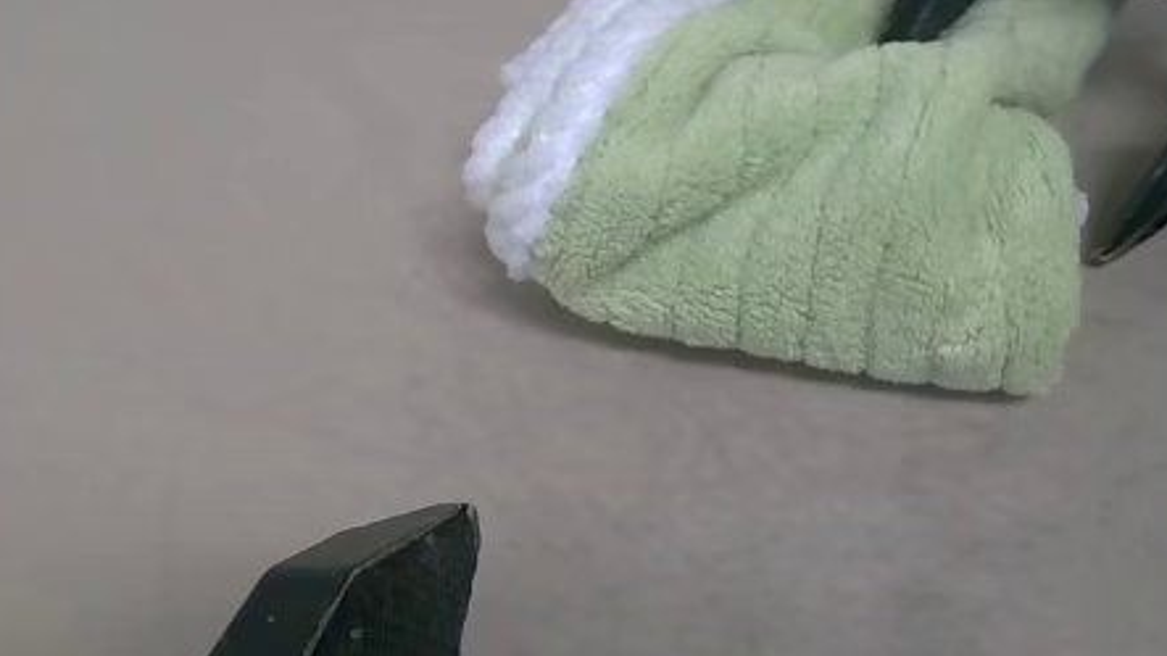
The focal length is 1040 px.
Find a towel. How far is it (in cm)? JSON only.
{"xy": [712, 164], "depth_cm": 18.8}
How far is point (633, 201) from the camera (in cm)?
18.7
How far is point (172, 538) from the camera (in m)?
0.176
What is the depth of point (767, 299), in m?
0.194
